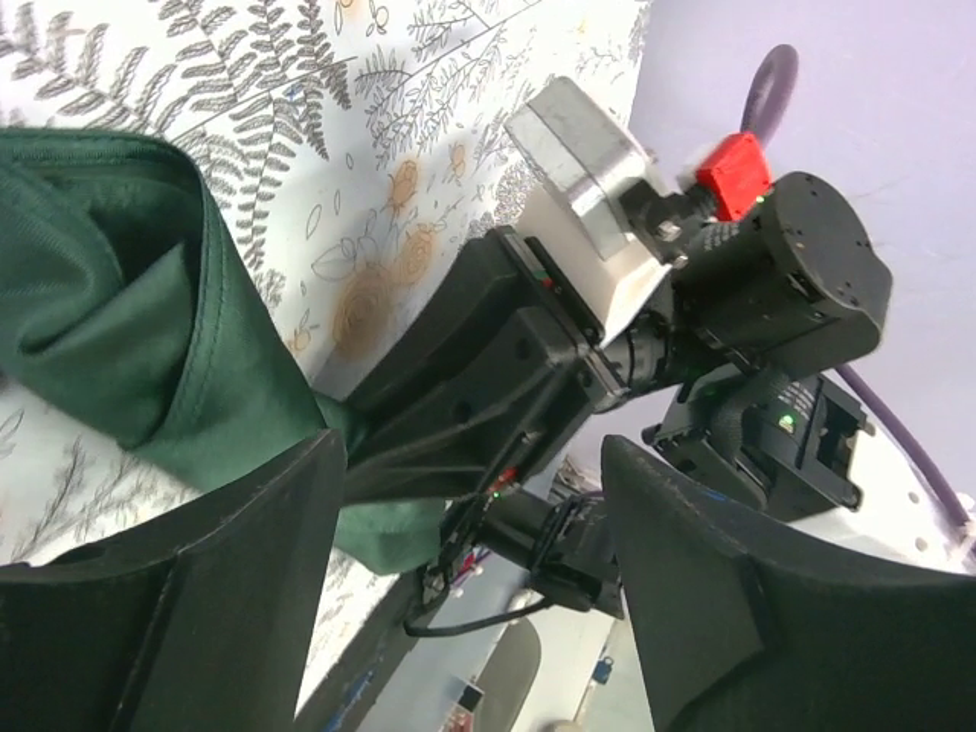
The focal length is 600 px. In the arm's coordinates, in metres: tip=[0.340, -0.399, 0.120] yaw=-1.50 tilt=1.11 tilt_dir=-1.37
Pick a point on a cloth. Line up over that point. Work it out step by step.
Cloth: pixel (337, 122)
Going straight down, the gripper lands at: (260, 360)
Error right in the picture ≈ 0.076 m
Error up in the picture ≈ 0.039 m
Picture right, in the arm's axes = (cos(yaw), sin(yaw)) = (cos(-1.50), sin(-1.50)) = (0.071, -0.997)
Picture up, in the arm's axes = (-sin(yaw), cos(yaw)) = (0.997, 0.071)
Move = error right × picture right + error up × picture up = 0.076 × (0.071, -0.997) + 0.039 × (0.997, 0.071) = (0.044, -0.073) m
Goal = tip + move = (0.340, -0.399) + (0.044, -0.073) = (0.384, -0.472) m
Distance to move = √(0.044² + (-0.073)²) = 0.085 m
Already lined up (within 0.02 m)? 0.085 ≥ 0.02, so no
